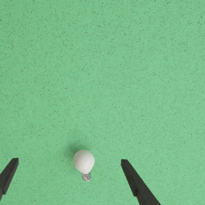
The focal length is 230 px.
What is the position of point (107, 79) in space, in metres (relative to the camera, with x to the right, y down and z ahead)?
(0.007, -0.038, 0.383)

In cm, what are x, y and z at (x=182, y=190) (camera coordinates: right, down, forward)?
(15.3, 17.3, 47.4)

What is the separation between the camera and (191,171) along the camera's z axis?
1.515 ft

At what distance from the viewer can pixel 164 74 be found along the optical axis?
39.3cm

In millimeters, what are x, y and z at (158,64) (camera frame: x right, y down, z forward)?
(87, -61, 386)

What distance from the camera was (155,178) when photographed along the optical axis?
458 mm

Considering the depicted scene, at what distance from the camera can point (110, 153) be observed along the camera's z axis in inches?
16.90

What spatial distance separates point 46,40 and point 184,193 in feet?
1.287

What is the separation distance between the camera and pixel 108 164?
436mm

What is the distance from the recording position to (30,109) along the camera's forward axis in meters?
0.383

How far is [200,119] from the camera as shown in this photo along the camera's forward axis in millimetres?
428

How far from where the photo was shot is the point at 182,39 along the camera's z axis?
0.378m

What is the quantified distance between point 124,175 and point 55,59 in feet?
0.837

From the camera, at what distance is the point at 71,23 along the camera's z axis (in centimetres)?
34.8
